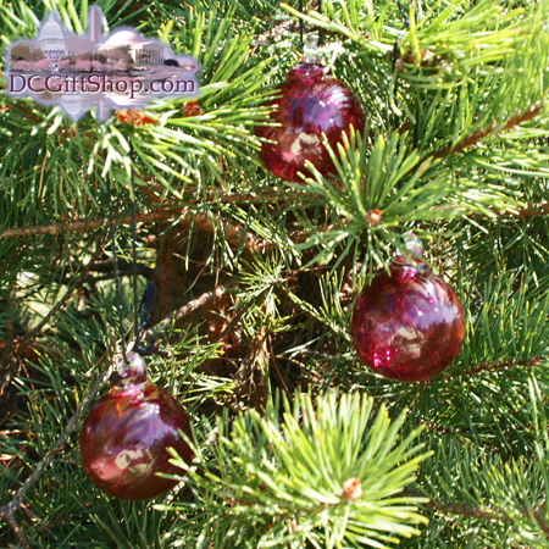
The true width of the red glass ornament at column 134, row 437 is 0.041 m.
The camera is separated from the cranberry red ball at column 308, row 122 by 0.317 m.
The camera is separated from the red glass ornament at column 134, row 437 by 0.322 m.
